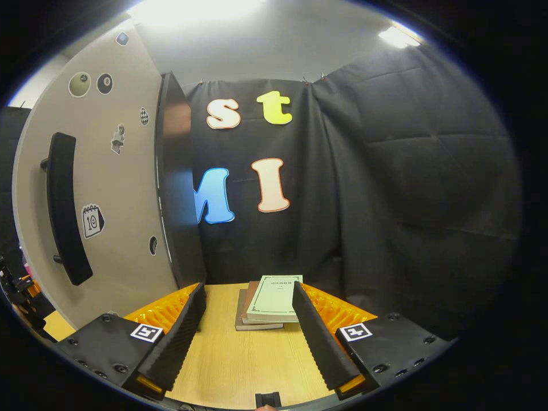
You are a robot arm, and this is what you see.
| distance from camera to point (253, 149) | 89 cm. |
| closer one (point (236, 237), point (145, 134)) | Point (145, 134). |
| est. distance point (145, 134) to point (303, 128) | 84 cm. |
| closer one (point (152, 107), point (281, 161)) | Point (152, 107). |
| camera-to-point (303, 128) distance | 93 cm. |
| point (273, 147) camera depth | 90 cm. |
